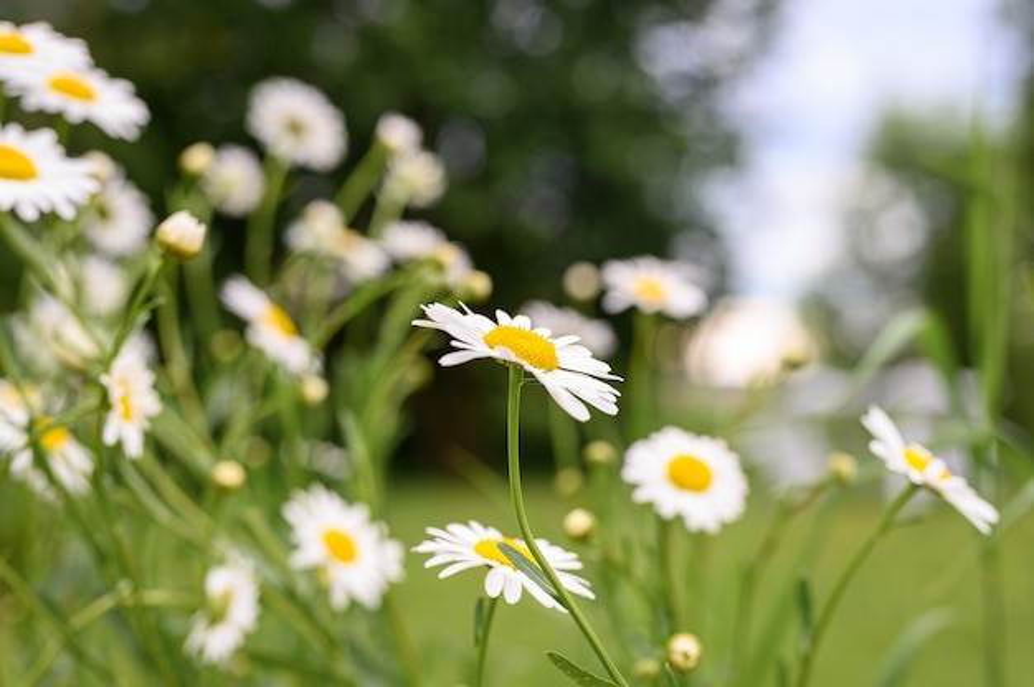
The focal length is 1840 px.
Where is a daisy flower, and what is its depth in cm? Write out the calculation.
Pixel: (529, 354)
Edge pixels: (422, 306), (618, 395)
Span in pixels = √((618 - 422)² + (395 - 306)²) = 215 px
True span ≈ 4.1 cm
Depth = focal length · true span / span in pixels = 1840 · 4.1 / 215 = 35.1 cm
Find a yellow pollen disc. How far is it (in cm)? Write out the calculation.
Pixel: (526, 345)
Edge pixels: (491, 331), (559, 362)
Span in pixels = √((559 - 491)² + (362 - 331)²) = 75 px
True span ≈ 1.4 cm
Depth = focal length · true span / span in pixels = 1840 · 1.4 / 75 = 34.3 cm
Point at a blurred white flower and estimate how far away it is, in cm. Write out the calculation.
Pixel: (296, 124)
Edge pixels: (251, 90), (342, 156)
Span in pixels = √((342 - 251)² + (156 - 90)²) = 112 px
True span ≈ 4.8 cm
Depth = focal length · true span / span in pixels = 1840 · 4.8 / 112 = 78.9 cm
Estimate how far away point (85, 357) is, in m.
0.571
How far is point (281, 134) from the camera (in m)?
0.785
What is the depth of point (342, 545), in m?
0.548
